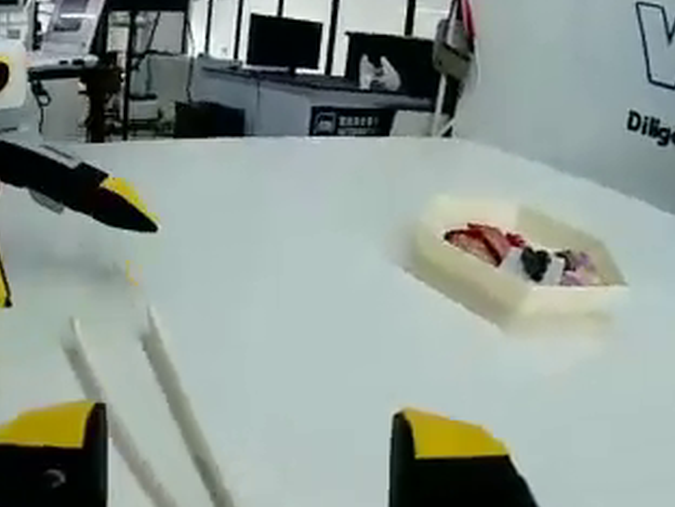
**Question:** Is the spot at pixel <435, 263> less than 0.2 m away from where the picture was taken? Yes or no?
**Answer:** no

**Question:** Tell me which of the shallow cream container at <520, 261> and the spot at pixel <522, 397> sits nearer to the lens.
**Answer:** spot at pixel <522, 397>

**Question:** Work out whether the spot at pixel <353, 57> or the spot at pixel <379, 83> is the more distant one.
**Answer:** spot at pixel <353, 57>

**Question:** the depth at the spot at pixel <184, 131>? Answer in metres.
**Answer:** 2.60

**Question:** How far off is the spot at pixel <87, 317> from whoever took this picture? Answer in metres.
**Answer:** 0.24

